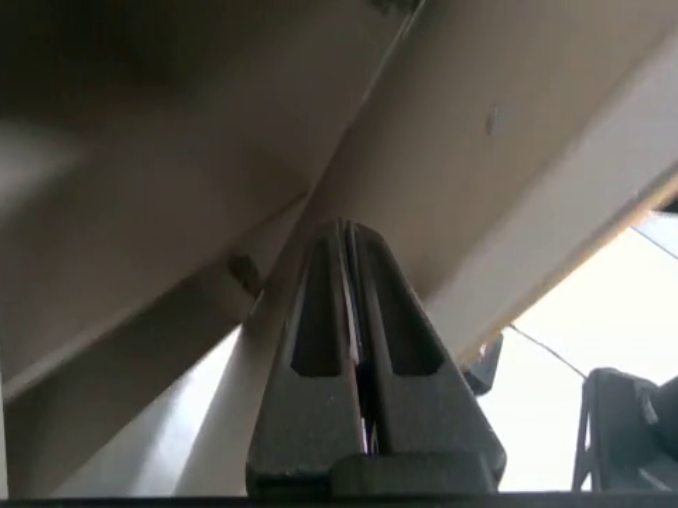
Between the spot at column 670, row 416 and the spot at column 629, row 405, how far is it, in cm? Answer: roughly 3.2 cm
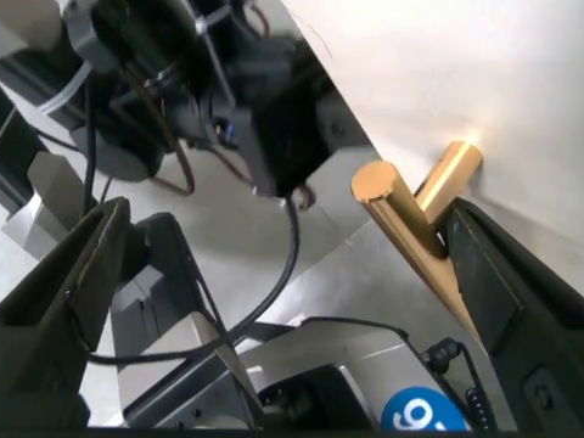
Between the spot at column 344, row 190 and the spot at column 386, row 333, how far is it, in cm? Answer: roughly 32.6 cm
